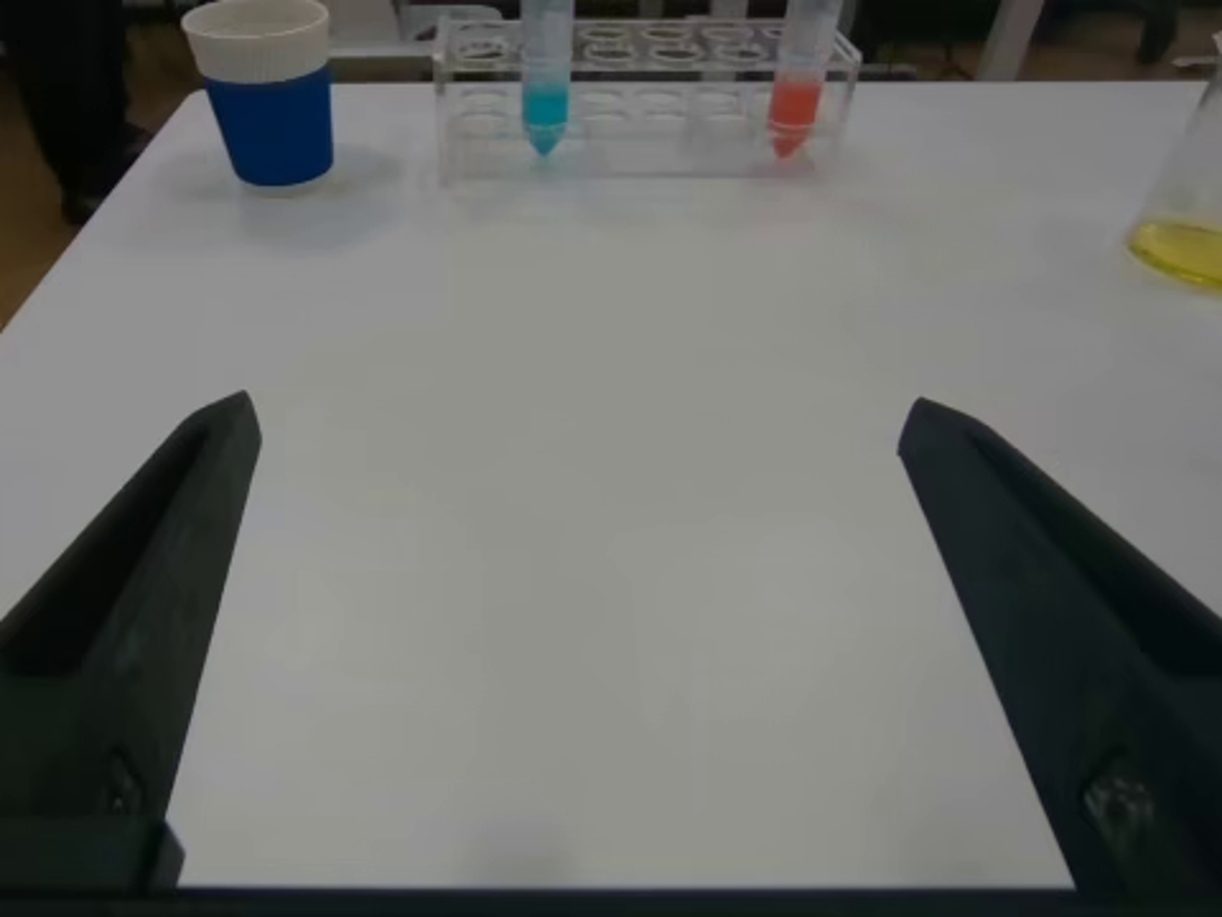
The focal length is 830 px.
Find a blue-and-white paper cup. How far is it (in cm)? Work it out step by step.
Location: (260, 39)
Endpoints: (210, 97), (329, 92)
Apparent size = sqrt((329 - 210)^2 + (97 - 92)^2) = 119 px
Actual size ≈ 6.4 cm
Depth = focal length * actual size / apparent size = 830 * 6.4 / 119 = 44.6 cm
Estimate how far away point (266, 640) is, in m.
0.261
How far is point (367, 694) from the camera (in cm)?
24.7
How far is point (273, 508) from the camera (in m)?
0.301
